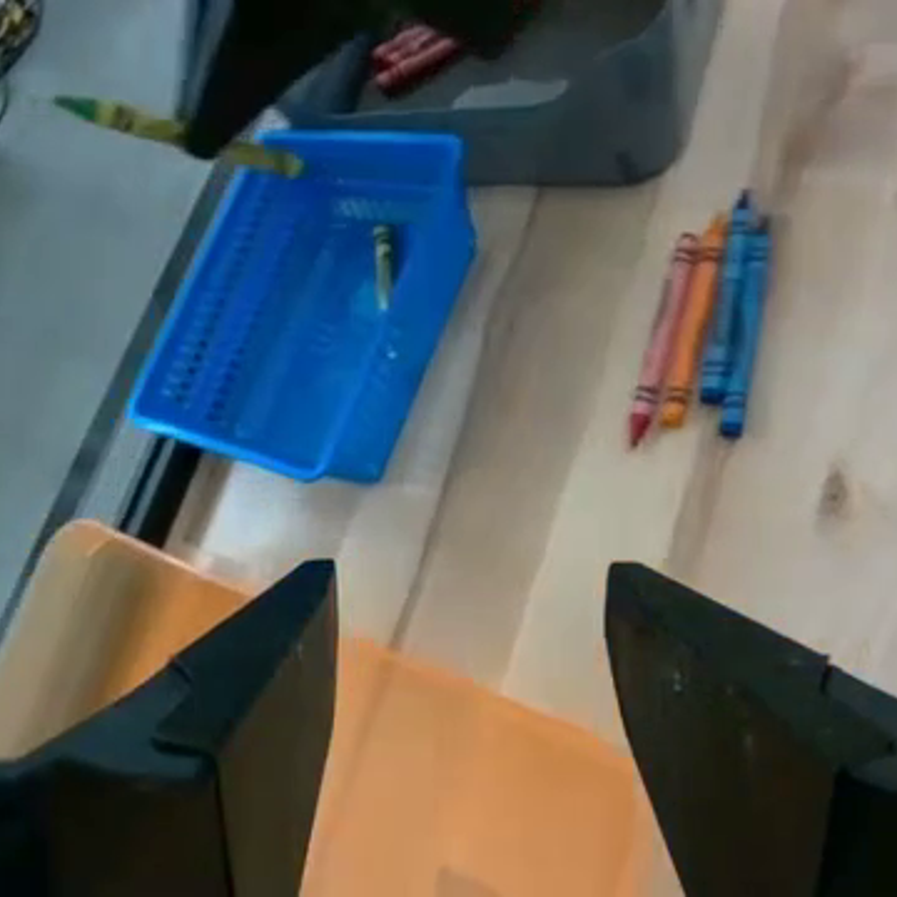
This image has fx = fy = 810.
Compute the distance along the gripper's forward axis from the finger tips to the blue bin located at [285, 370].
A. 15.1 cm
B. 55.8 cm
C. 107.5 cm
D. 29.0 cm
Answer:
D.
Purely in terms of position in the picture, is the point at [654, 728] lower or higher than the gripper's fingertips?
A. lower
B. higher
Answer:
A.
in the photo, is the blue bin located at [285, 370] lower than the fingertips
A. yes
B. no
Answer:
B.
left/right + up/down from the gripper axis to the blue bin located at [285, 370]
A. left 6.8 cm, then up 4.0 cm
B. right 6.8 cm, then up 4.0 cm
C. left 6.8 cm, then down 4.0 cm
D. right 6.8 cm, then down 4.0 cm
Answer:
C.
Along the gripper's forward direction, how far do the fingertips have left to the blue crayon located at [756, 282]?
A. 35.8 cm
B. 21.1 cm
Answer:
B.
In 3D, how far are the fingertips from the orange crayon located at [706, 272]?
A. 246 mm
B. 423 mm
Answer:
A.
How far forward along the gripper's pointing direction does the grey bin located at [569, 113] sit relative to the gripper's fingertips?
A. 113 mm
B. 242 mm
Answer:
B.
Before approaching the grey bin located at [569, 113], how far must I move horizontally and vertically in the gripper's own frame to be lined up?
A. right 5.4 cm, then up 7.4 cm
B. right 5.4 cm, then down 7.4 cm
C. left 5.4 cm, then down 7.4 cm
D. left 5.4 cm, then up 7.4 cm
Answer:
A.
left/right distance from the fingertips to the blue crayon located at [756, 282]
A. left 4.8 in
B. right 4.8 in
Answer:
B.
